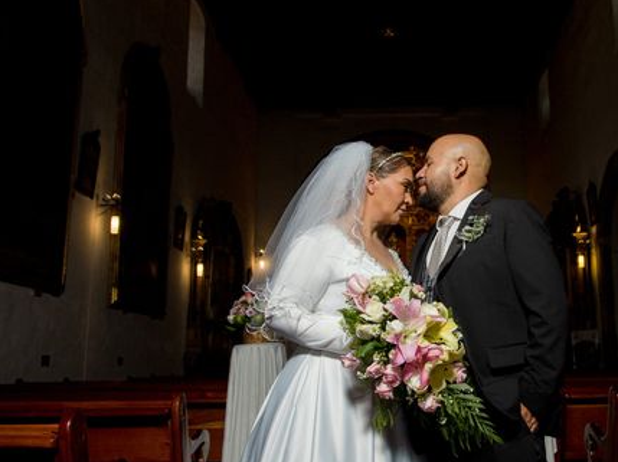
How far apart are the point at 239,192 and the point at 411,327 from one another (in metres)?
14.6

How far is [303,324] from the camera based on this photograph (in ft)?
8.98

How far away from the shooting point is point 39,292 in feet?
22.8

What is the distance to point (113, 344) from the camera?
29.1 feet

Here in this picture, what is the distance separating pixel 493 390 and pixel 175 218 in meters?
9.47

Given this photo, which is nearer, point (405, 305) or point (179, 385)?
point (405, 305)

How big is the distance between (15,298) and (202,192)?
6.98 metres

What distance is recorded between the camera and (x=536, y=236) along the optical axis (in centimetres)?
258

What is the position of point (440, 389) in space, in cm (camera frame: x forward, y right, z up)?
(230, 40, -49)

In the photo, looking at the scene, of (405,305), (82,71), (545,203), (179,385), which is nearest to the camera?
(405,305)

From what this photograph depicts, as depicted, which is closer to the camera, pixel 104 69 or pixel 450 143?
pixel 450 143

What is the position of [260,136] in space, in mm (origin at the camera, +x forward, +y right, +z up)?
(19144, -1241, 2434)

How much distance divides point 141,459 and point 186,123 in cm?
908

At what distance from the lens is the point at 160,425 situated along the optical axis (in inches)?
143

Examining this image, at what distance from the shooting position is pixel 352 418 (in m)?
2.68

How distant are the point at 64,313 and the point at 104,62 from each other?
2.86 metres

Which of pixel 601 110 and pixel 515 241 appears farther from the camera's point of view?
pixel 601 110

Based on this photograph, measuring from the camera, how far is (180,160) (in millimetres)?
11878

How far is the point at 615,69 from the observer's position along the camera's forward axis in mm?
10785

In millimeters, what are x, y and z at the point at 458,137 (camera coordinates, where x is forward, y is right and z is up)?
(2884, 588, 367)

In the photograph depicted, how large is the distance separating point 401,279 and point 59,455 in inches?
44.1

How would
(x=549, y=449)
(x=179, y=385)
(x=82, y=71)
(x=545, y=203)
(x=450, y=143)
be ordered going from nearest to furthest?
(x=450, y=143)
(x=549, y=449)
(x=179, y=385)
(x=82, y=71)
(x=545, y=203)

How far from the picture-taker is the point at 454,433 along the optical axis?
2.39 meters
